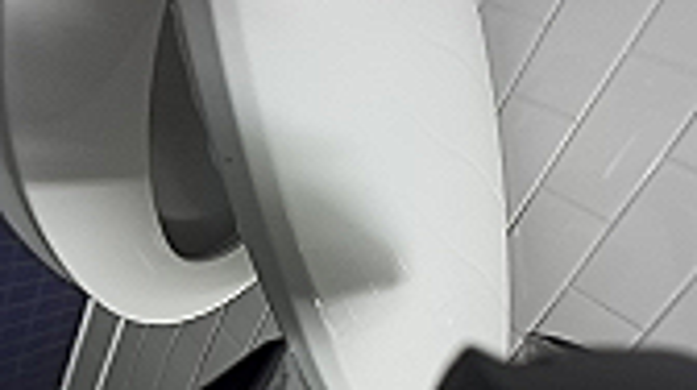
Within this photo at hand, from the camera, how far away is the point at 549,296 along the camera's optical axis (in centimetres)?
41.8

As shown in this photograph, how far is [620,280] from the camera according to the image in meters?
0.392

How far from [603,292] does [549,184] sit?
12.9 centimetres

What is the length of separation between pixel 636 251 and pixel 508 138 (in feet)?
0.576

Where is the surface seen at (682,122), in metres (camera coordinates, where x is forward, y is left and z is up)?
(0.363, -0.334, 0.082)

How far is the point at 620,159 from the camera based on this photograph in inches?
15.18

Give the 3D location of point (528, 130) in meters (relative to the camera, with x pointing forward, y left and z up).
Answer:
(0.418, -0.210, 0.084)

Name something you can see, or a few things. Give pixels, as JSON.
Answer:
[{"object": "bowl", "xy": [126, 259]}, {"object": "lid", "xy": [375, 155]}]

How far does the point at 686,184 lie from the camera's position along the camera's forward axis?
0.366m

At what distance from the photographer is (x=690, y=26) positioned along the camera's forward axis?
1.143 feet

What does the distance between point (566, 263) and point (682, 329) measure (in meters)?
0.121

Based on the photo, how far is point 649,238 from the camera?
0.381m

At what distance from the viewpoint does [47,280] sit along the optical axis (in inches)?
30.54

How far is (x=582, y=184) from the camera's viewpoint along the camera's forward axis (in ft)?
1.312

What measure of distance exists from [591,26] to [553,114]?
94 mm
